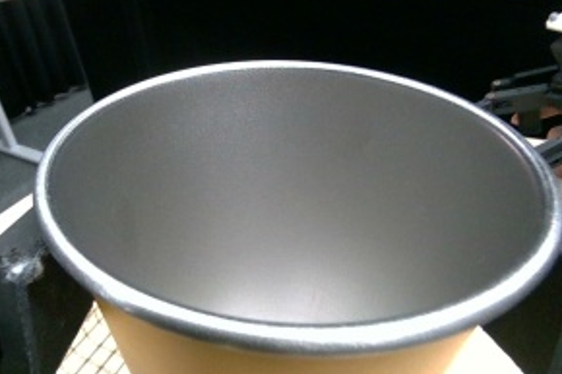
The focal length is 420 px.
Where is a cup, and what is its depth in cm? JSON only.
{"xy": [299, 221], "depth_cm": 12.2}
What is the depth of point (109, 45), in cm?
138.8
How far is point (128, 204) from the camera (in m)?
0.089
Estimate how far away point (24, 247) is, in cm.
6.8
